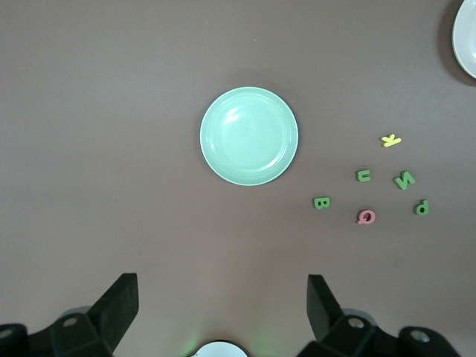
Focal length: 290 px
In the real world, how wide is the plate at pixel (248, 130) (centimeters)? About 19.8cm.
